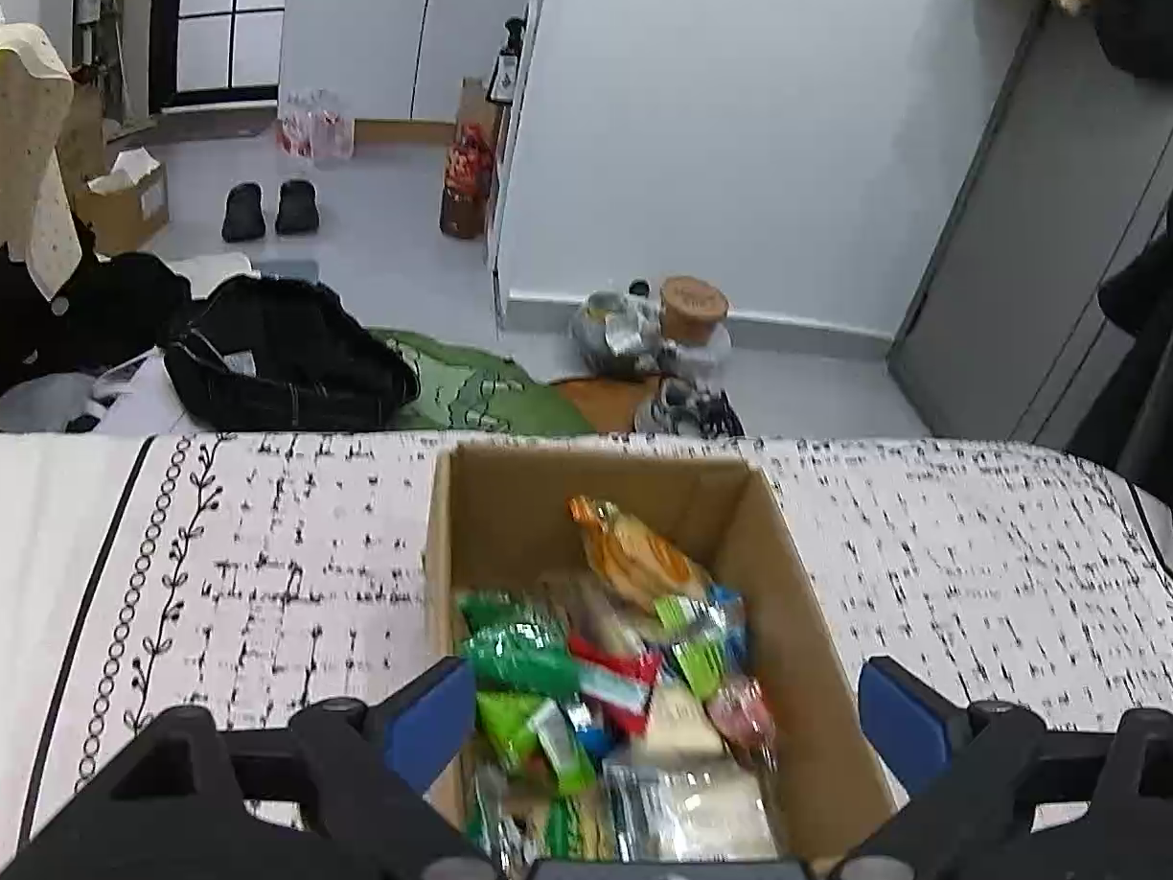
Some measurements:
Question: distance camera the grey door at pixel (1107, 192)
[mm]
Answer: 1014 mm.

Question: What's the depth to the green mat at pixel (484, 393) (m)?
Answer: 1.222 m.

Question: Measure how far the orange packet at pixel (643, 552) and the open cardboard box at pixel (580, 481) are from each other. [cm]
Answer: 4.5 cm.

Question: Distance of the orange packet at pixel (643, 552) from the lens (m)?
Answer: 0.332 m.

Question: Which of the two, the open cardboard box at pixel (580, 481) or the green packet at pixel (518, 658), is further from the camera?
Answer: The open cardboard box.

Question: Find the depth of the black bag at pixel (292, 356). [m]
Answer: 0.915 m.

